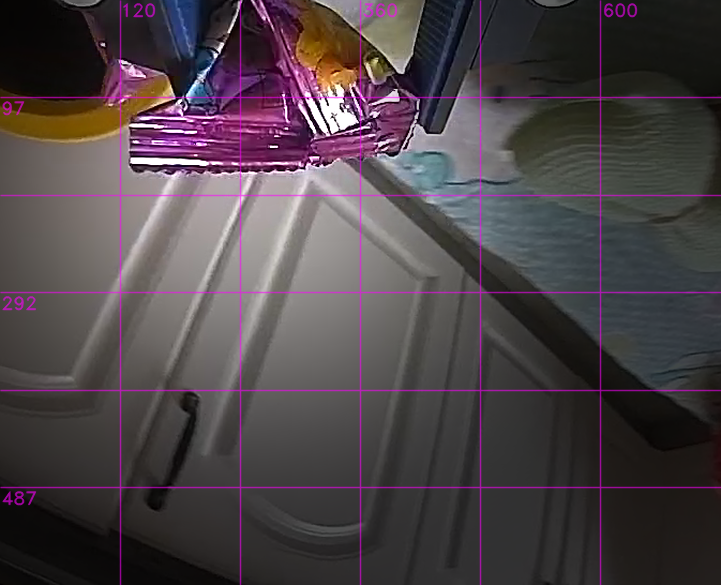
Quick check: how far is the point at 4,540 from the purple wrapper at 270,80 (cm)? 51.1
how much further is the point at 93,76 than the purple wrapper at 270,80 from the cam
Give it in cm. 27.8
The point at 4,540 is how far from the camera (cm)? 45.9
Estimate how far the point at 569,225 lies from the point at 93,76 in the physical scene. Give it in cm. 30.0
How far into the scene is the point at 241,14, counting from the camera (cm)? 9.7
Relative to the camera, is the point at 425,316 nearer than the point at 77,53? Nope
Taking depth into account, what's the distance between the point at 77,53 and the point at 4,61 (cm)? 5.4
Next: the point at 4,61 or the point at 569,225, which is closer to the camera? point at 569,225
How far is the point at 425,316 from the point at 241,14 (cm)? 88.2
